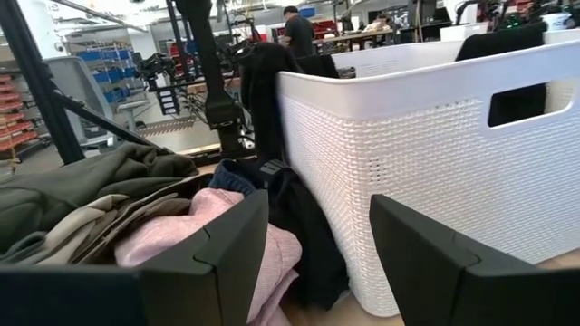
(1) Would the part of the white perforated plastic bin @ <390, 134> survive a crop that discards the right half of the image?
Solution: no
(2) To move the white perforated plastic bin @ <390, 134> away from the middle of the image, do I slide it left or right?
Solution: right
